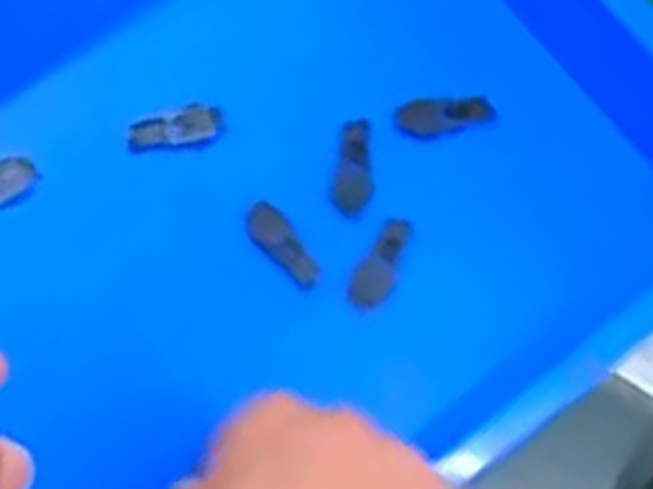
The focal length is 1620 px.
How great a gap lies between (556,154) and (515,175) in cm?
1.8

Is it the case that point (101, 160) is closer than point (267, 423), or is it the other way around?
point (267, 423)

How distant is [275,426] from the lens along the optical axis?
20.40 inches

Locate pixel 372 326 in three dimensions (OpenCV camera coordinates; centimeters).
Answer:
(1.7, 3.1, 63.1)

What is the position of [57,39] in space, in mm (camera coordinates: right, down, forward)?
(-108, -83, 644)

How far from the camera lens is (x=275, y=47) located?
65.4 cm

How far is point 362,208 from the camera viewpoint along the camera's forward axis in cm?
64.1

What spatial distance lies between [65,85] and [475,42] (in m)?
0.166

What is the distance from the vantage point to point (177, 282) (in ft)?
2.092

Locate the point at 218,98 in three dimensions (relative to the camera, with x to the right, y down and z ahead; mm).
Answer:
(-43, -59, 651)

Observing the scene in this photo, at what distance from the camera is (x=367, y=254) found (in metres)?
0.636

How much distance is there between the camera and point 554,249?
63.3 cm

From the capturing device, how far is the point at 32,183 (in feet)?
2.104

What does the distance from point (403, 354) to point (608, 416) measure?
0.082 m

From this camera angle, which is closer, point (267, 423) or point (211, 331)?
point (267, 423)

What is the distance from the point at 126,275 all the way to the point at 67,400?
2.13 inches

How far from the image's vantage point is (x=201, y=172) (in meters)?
0.646

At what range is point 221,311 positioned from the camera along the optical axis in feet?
2.084

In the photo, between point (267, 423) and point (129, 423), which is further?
point (129, 423)

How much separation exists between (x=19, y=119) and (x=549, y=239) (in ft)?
0.703

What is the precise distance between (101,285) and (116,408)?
4.9cm
